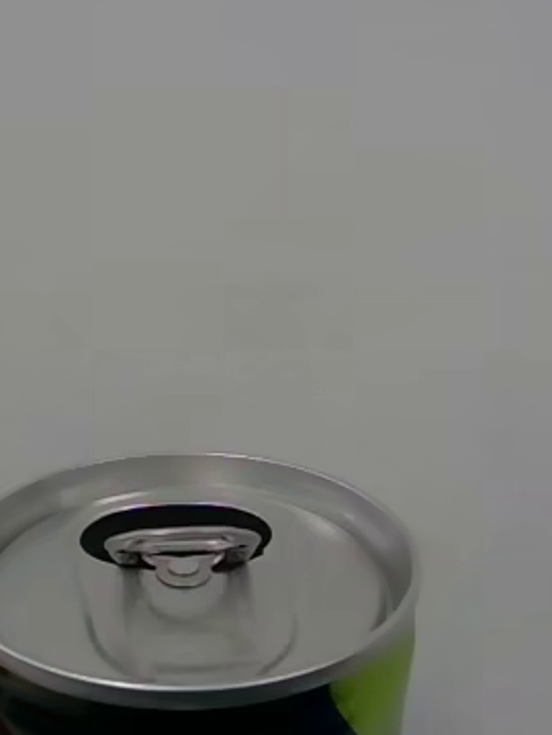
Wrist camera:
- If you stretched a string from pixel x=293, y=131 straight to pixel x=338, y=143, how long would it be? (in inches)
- Around 0.5in
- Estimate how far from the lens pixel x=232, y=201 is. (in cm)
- Around 23.0cm
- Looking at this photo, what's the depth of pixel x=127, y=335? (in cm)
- Around 23.2cm
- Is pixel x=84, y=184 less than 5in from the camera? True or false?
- False
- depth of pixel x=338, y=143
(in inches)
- Around 8.9in
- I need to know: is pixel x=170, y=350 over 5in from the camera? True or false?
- True
